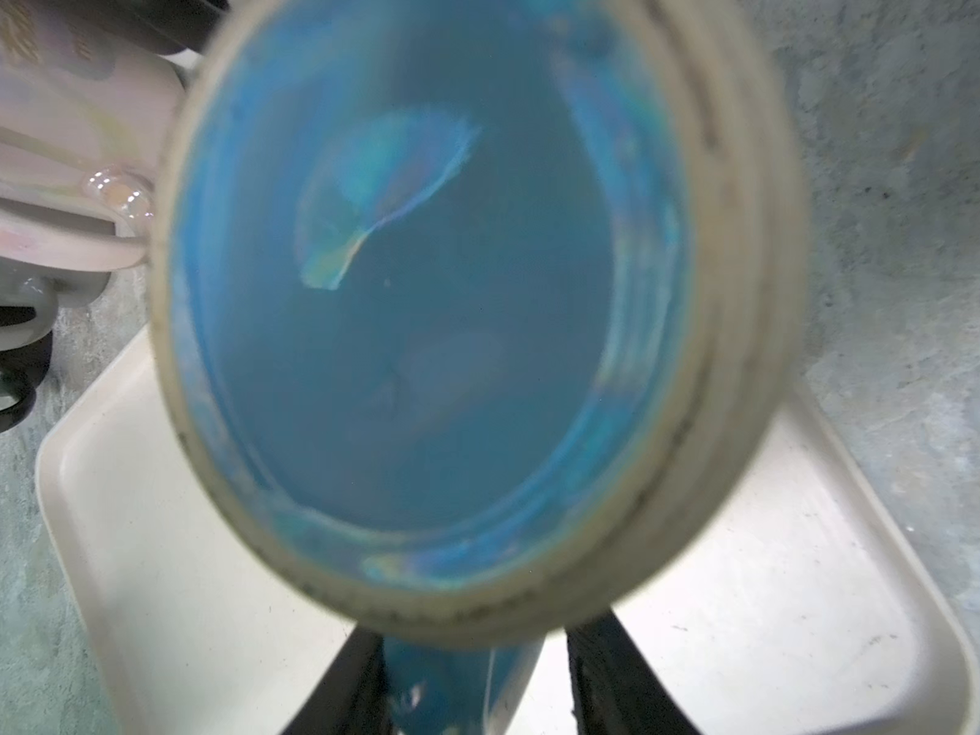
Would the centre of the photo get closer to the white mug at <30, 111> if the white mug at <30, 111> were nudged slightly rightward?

Yes

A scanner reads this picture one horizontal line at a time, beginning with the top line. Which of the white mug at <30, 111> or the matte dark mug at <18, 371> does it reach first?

The white mug

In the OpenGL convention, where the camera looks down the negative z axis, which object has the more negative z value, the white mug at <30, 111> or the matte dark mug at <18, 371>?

The matte dark mug

